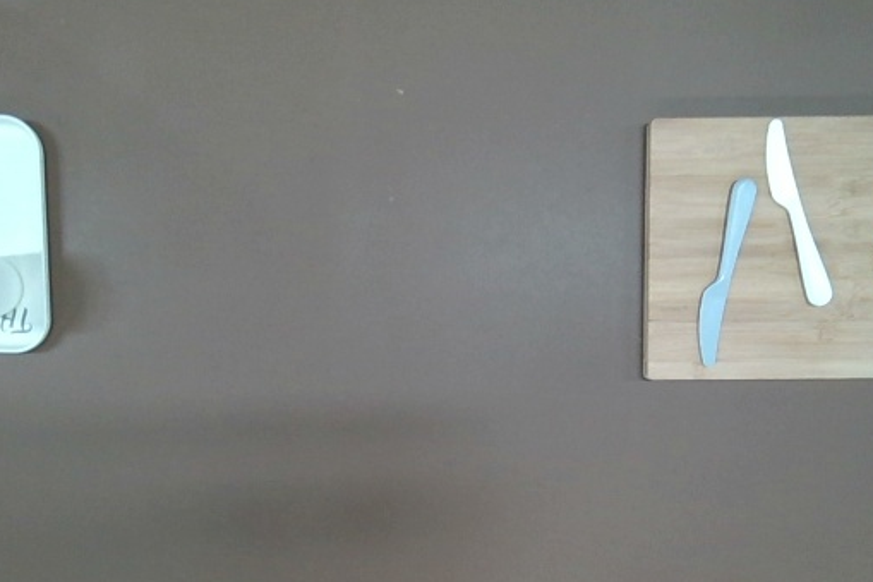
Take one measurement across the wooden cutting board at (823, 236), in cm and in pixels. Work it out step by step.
True size ≈ 23.9 cm
Opposite edges: (822, 117), (825, 376)
Size in pixels = √((825 − 822)² + (376 − 117)²) = 259 px
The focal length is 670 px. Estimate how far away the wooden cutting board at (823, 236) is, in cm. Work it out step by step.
Distance from the camera = focal length × true size ÷ size in pixels = 670 × 23.9 ÷ 259 = 61.8 cm
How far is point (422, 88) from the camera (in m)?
0.61
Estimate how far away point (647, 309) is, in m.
0.62
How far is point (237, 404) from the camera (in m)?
0.64
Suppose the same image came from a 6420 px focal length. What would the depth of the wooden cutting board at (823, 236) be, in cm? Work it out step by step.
Distance from the camera = focal length × true size ÷ size in pixels = 6420 × 23.9 ÷ 259 = 592.4 cm
